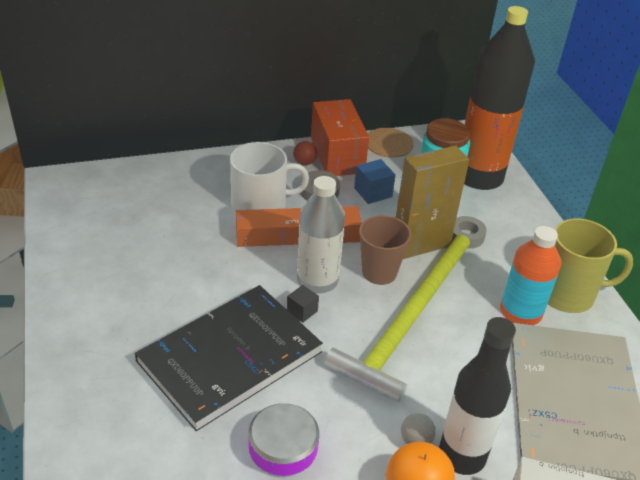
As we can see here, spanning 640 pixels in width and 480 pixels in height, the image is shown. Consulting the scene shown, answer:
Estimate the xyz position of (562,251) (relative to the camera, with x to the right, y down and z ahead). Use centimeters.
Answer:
(34.0, 1.6, 111.4)

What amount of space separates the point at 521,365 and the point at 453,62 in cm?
68.5

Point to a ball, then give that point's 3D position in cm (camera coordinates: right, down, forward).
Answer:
(418,428), at (11.8, 22.6, 95.4)

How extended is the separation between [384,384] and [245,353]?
0.188m

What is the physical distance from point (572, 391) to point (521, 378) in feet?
0.220

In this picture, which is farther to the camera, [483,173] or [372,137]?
[372,137]

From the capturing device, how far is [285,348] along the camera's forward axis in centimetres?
106.4

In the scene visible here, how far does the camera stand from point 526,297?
3.632 ft

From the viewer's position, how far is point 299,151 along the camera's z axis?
54.16 inches

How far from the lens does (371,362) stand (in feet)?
3.430

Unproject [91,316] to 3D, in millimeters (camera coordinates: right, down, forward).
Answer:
(-320, 107, 1113)

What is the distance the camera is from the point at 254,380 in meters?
1.021

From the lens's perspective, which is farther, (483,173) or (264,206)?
(483,173)

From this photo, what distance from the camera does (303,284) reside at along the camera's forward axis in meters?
1.170

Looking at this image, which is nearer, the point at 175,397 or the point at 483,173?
the point at 175,397

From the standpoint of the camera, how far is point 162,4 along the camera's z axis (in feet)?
4.269

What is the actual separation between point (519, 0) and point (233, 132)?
9.428 ft

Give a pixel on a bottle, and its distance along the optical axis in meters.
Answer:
(320, 238), 1.098 meters

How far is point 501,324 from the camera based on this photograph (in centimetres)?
82.8
